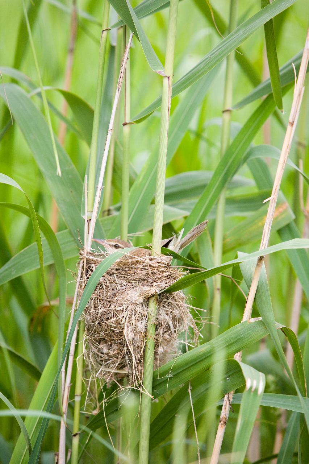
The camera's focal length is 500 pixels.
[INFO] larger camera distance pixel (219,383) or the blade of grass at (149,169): the blade of grass at (149,169)
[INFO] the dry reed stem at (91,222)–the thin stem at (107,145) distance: 8.0 centimetres
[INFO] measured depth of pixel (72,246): 62.5 centimetres
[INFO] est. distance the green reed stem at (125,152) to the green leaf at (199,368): 23.3 centimetres
